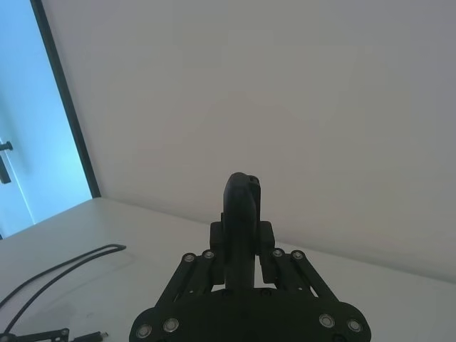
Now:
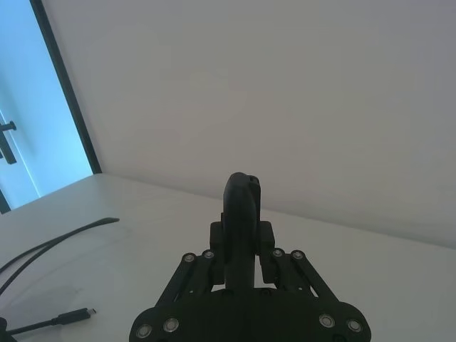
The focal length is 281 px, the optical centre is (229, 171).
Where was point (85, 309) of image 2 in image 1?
[98, 333]
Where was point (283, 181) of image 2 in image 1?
[276, 211]
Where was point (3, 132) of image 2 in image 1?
[0, 152]
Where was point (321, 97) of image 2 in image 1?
[310, 140]
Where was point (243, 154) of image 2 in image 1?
hidden
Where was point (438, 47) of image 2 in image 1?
[405, 106]
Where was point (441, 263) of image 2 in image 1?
[414, 289]
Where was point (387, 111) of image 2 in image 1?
[366, 155]
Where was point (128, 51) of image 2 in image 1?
[134, 88]
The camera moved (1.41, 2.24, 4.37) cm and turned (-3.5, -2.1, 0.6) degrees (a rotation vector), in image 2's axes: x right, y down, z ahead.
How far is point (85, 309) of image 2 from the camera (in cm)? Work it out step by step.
Match in image 1: (98, 333)
Lens distortion: small
Without the rotation = (98, 333) rotated by (3.5, 2.1, -0.6) degrees = (116, 310)
Disparity in x = 116 - 85 = 31 px
Pixels from centre = 116 - 229 = -113 px
Depth = (focal length · move right - pixels from centre · move ahead) / disparity = (281 · 1.41 - (-113) · 4.37) / 31 = (396.21 - (-493.81)) / 31 = 890.02 / 31 = 28.7 cm
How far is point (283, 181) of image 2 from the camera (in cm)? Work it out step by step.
Match in image 1: (276, 211)
Lens distortion: small
Without the rotation = (276, 211) rotated by (3.5, 2.1, -0.6) degrees = (287, 193)
Disparity in y = 193 - 181 = 12 px
Pixels from centre = 193 - 171 = 22 px
Depth = (focal length · move down - pixels from centre · move ahead) / disparity = (281 · 2.24 - 22 · 4.37) / 12 = (629.44 - 96.14) / 12 = 533.3 / 12 = 44.4 cm
